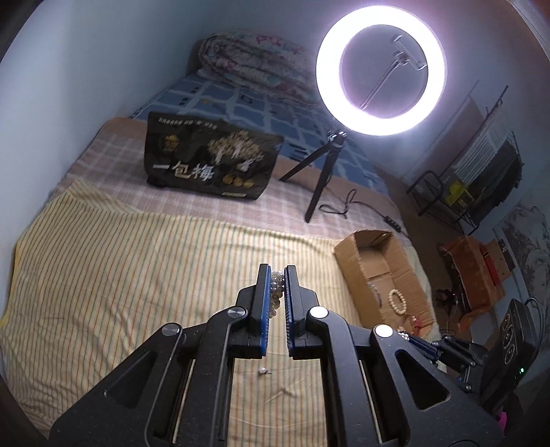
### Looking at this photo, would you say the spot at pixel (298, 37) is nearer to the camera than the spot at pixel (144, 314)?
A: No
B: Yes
A

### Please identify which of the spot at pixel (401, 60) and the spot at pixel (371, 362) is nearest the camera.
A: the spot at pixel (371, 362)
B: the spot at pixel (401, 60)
A

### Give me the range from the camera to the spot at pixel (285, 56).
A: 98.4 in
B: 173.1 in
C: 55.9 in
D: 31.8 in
D

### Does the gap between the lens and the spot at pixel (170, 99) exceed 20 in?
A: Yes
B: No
A

